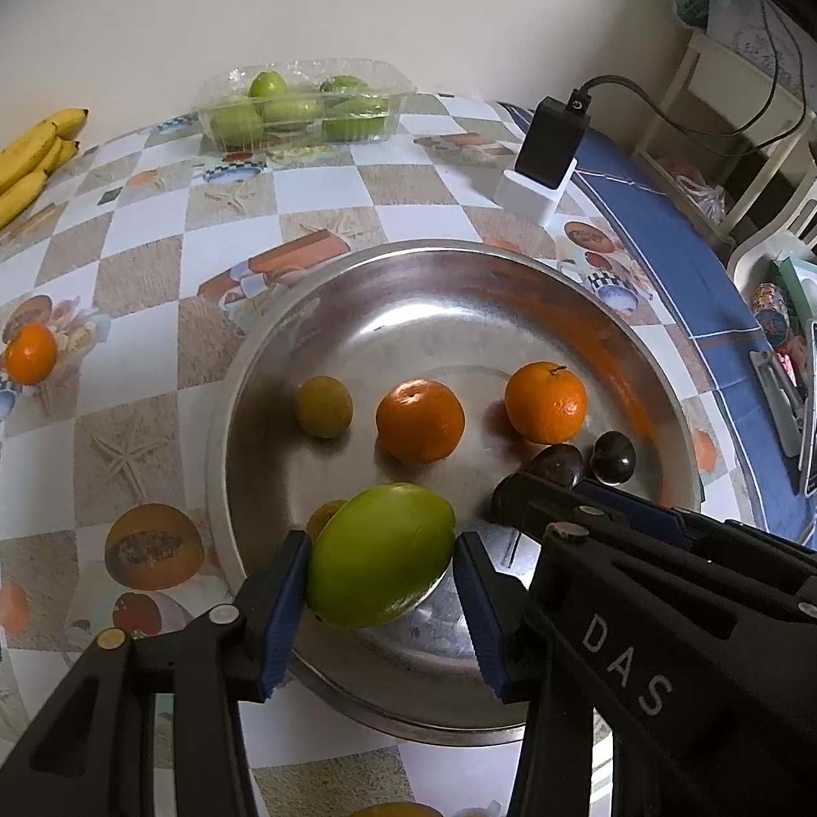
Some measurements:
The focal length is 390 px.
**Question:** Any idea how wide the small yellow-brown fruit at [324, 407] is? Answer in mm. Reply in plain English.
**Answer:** From the image, the width of the small yellow-brown fruit at [324, 407] is estimated at 25 millimeters.

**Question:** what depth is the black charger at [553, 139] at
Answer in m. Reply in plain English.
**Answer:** The range from the camera to the black charger at [553, 139] is 0.198 meters.

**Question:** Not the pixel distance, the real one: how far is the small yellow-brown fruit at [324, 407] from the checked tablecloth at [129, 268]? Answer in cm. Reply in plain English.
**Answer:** The direct distance between the small yellow-brown fruit at [324, 407] and the checked tablecloth at [129, 268] works out to 17.9 centimeters.

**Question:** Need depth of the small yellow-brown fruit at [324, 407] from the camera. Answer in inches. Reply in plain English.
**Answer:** From the viewpoint of this photo, the small yellow-brown fruit at [324, 407] is 6.5 inches away.

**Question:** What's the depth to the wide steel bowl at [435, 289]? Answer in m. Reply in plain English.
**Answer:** Relative to the camera, the wide steel bowl at [435, 289] sits at a depth of 0.201 meters.

